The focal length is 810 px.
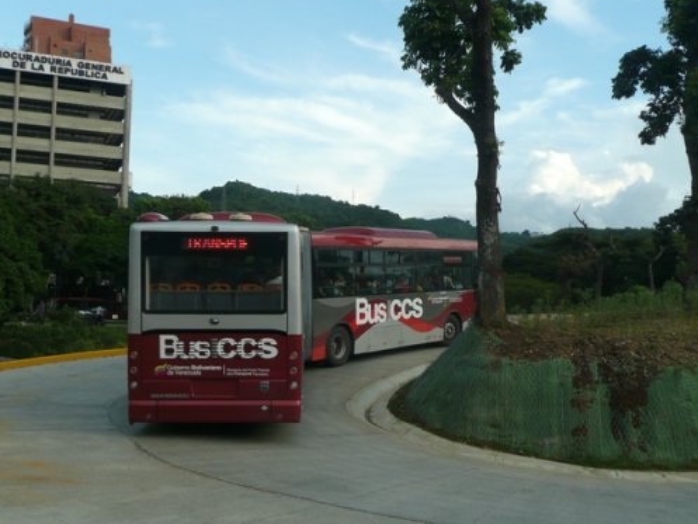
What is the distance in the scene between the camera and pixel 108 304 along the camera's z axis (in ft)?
193

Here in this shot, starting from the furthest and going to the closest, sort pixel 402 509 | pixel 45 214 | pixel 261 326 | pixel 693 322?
1. pixel 45 214
2. pixel 693 322
3. pixel 261 326
4. pixel 402 509

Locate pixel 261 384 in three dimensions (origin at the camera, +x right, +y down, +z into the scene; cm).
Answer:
(-117, 165, 1079)

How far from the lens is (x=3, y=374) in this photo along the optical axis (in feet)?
57.9

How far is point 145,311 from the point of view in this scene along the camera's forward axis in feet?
35.0

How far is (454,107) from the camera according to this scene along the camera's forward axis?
48.4 feet

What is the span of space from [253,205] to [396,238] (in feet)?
163

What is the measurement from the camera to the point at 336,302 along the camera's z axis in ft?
60.8

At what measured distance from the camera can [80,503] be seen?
7.29 meters

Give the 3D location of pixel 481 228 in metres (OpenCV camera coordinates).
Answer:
(2.33, -0.59, 14.39)

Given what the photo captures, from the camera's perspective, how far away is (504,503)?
8.25 metres

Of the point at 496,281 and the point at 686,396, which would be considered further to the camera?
the point at 496,281

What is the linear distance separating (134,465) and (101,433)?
2307 millimetres

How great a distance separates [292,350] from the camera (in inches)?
426

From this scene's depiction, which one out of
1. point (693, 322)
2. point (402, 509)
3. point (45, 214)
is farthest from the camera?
point (45, 214)

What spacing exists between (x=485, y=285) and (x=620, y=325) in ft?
7.69

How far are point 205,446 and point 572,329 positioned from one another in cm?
638

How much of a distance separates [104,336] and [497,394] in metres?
26.1

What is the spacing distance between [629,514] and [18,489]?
606 centimetres

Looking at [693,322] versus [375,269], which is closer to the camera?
[693,322]

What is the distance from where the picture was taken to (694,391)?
11.5m

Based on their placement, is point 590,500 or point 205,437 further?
point 205,437

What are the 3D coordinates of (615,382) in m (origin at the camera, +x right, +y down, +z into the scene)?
(3.82, 1.74, 11.70)
